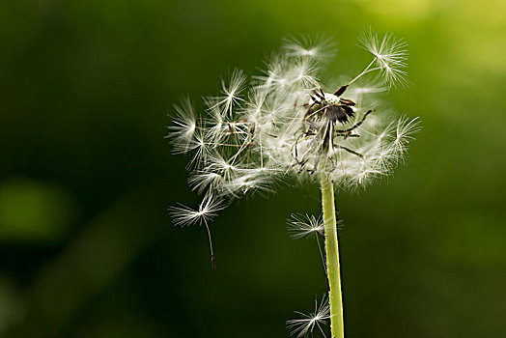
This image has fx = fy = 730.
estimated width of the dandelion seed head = 42 mm
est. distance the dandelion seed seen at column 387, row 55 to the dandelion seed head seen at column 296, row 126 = 25 mm
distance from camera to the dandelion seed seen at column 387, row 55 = 130 mm
